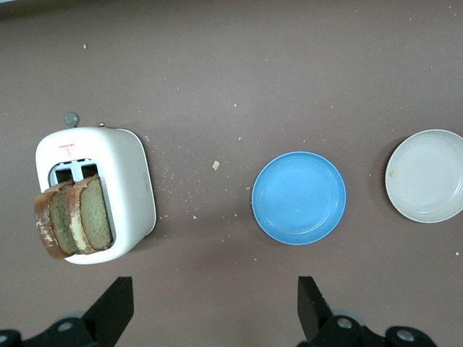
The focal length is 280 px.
1. Quick one: depth of the slice @ (52,222) in centimetres?
37.6 cm, roughly.
2. Could you tell me the width of the blue plate @ (299,188) in centimetres?
roughly 19.7 cm
3. Estimate the real-world distance between the toaster @ (76,153) and the slice @ (52,222). Give it in centimetres.
I'd say 11.3 cm.
4. Which one is closer to the lens, the toaster @ (76,153) or the blue plate @ (299,188), in this image?
Looks like the toaster.
